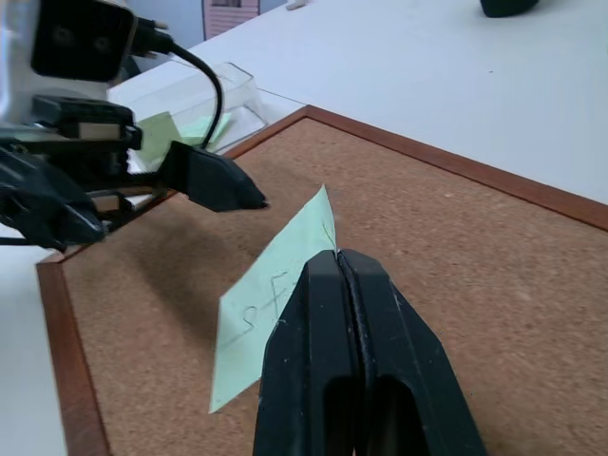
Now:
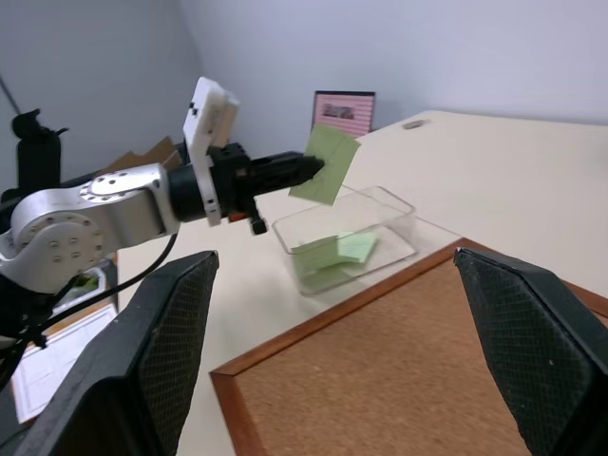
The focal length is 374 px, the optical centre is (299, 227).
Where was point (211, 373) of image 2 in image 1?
[37, 265]
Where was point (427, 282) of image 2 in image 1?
[263, 150]
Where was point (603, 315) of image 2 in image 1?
[404, 155]
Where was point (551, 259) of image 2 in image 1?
[381, 114]
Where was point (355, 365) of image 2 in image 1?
[176, 232]
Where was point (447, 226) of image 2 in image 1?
[299, 98]
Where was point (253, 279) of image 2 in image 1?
hidden
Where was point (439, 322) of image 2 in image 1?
[262, 183]
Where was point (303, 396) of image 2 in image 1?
[121, 267]
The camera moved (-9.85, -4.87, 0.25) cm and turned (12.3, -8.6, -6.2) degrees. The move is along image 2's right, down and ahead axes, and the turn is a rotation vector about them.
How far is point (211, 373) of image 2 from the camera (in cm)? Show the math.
Same point in image 1: (37, 265)
Lens distortion: small
With the camera's turn undone = (37, 265) rotated by (-12.3, 8.6, 6.2) degrees = (99, 317)
Parallax in x = 99 - 211 = -112 px
Pixels from centre = 99 - 299 = -200 px
Depth = (focal length · move right - pixels from centre · move ahead) / parallax = (374 · (-9.85) - (-200) · 0.25) / (-112) = (-3683.9 - (-50)) / (-112) = -3633.9 / (-112) = 32.4 cm
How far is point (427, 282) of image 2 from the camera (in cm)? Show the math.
Same point in image 1: (263, 150)
Lens distortion: small
With the camera's turn undone = (263, 150) rotated by (-12.3, 8.6, 6.2) degrees = (324, 231)
Parallax in x = 324 - 427 = -103 px
Pixels from centre = 324 - 299 = 25 px
Depth = (focal length · move right - pixels from centre · move ahead) / parallax = (374 · (-9.85) - 25 · 0.25) / (-103) = (-3683.9 - 6.25) / (-103) = -3690.15 / (-103) = 35.8 cm
